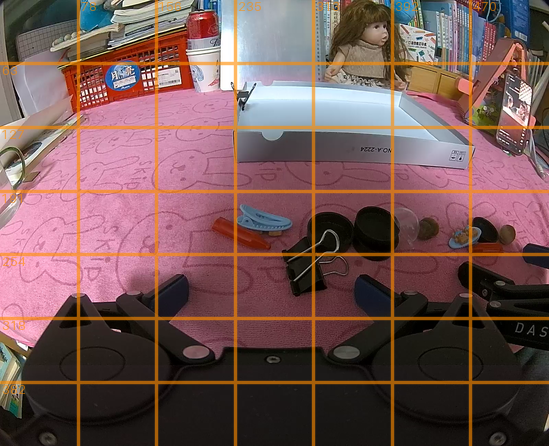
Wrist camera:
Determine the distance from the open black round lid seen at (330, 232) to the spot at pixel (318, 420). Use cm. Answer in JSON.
{"result_cm": 14.1}
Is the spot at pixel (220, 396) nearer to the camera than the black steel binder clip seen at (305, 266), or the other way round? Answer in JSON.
{"result": "spot at pixel (220, 396)"}
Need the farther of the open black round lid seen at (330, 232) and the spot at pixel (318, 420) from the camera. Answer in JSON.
{"result": "open black round lid seen at (330, 232)"}
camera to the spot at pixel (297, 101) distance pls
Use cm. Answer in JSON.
{"result_cm": 39.7}
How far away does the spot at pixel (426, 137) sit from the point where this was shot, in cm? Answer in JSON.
{"result_cm": 32.4}
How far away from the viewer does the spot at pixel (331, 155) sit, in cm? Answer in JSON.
{"result_cm": 25.1}
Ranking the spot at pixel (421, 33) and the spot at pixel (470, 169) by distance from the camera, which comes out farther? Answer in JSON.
{"result": "spot at pixel (421, 33)"}
